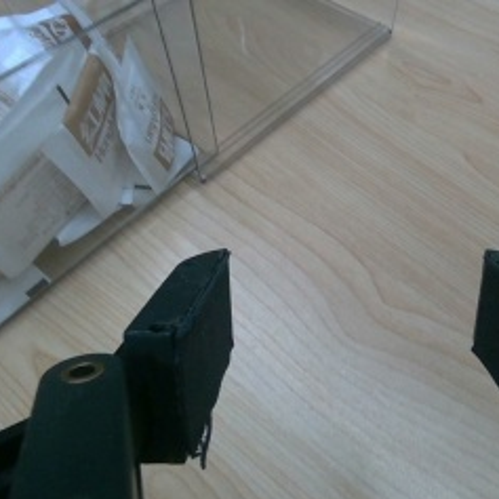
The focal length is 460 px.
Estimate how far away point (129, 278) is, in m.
0.221
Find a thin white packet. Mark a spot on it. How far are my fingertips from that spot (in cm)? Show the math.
Where the fingertips would meet: at (351, 279), depth ≈ 11.2 cm
Thin white packet: at (13, 201), depth ≈ 17.6 cm
Forward = object depth - fingertip depth = 17.6 - 11.2 = 6.4 cm
Right of the fingertips ≈ -12.5 cm
Down from the fingertips ≈ -2.6 cm
Total distance = √(forward² + right² + down²) = √(6.4² + (-12.5)² + (-2.6)²) = 14.3 cm
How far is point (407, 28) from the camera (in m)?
0.337
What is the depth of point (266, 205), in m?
0.247
